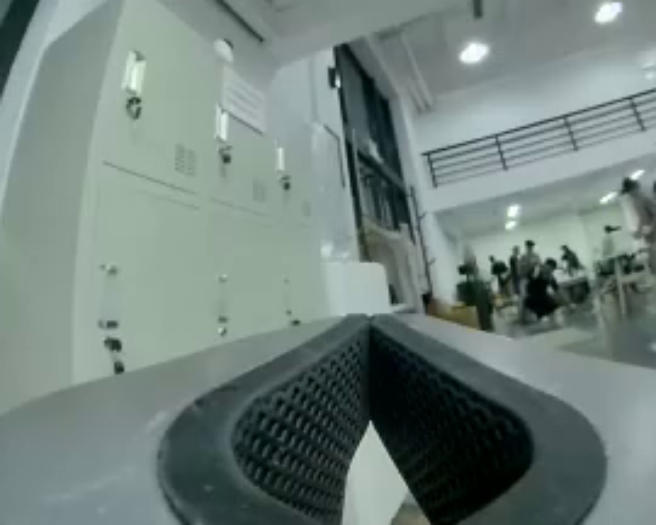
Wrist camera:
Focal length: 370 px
For this image, determine the depth of point <304, 351>.
about 9.7 cm
How much more distant than point <606, 319> is point <462, 190>?
about 149.2 cm
how far past point <280, 275> is point <516, 297>, depth-wise
about 372.8 cm
